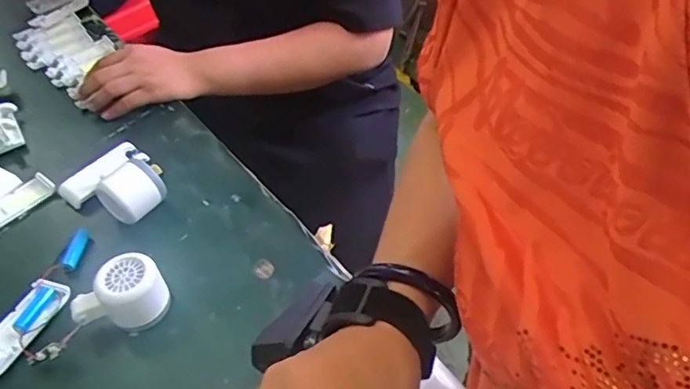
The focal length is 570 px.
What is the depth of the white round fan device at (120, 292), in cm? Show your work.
Edge pixels: (71, 301), (170, 301)
Actual size: about 9.5 cm
Size in the image = 170 - 71 = 99 px
Depth = focal length * actual size / size in the image = 570 * 9.5 / 99 = 54.7 cm
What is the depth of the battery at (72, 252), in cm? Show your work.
Edge pixels: (86, 229), (64, 268)
Actual size: about 4.9 cm
Size in the image = sqrt((86 - 64)^2 + (268 - 229)^2) = 45 px
Depth = focal length * actual size / size in the image = 570 * 4.9 / 45 = 62.1 cm
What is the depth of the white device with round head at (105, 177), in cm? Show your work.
Edge pixels: (74, 208), (149, 157)
Actual size: about 10.6 cm
Size in the image = sqrt((149 - 74)^2 + (208 - 157)^2) = 91 px
Depth = focal length * actual size / size in the image = 570 * 10.6 / 91 = 66.4 cm
